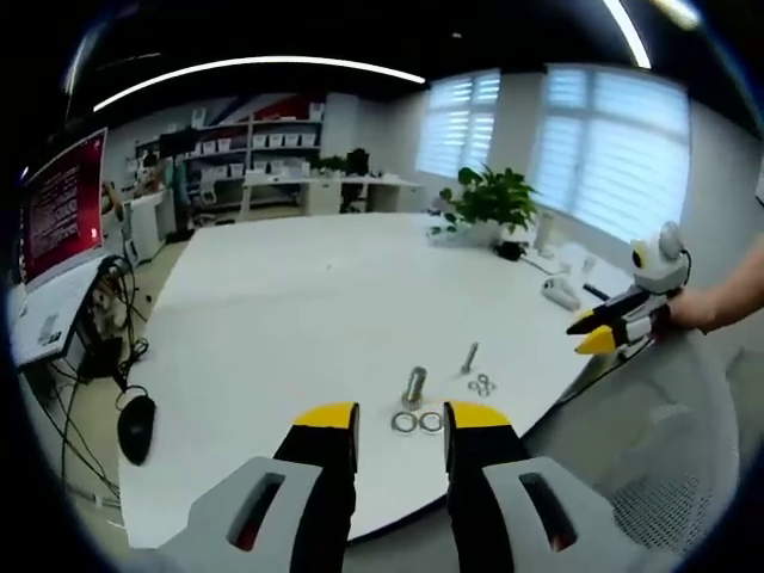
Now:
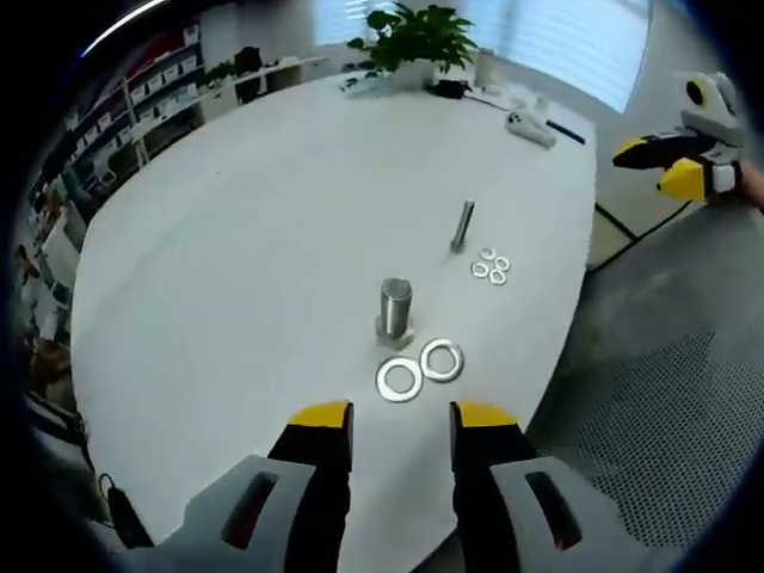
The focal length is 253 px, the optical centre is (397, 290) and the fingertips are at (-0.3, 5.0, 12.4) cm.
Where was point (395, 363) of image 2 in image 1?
[406, 416]
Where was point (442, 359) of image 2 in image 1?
[435, 421]
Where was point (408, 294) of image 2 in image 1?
[424, 375]
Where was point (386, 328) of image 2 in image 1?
[408, 395]
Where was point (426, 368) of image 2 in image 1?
[423, 424]
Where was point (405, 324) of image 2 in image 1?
[418, 396]
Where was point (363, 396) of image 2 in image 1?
[383, 426]
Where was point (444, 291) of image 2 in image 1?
[447, 392]
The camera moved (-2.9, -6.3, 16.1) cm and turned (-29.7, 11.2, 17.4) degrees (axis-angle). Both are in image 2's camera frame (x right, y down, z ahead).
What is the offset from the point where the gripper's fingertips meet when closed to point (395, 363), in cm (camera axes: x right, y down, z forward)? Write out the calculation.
Same point in image 1: (406, 416)
Lens distortion: too large to triangulate
Depth ≈ 19.3 cm
Right of the camera = (x − centre x) × depth ÷ focal length = (395 − 397) × 19.3 ÷ 253 = -0.2 cm
Down from the camera = (y − centre y) × depth ÷ focal length = (363 − 290) × 19.3 ÷ 253 = 5.6 cm
From the fingertips = (right, down, depth) − fingertips = (-0.2, 5.6, 19.3) − (-0.3, 5.0, 12.4) = (0.1, 0.6, 6.9) cm
If I closed now, would that point be between the fingertips? no
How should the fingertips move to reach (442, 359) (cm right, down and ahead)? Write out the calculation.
Same point in image 1: (435, 421)
Lens distortion: too large to triangulate
Depth ≈ 19.6 cm
Right of the camera ≈ 3.6 cm
Down from the camera ≈ 5.5 cm
From the fingertips = (right, down, depth) − fingertips = (3.6, 5.5, 19.6) − (-0.3, 5.0, 12.4) = (3.9, 0.5, 7.2) cm
If I closed now, would that point be between the fingertips? no
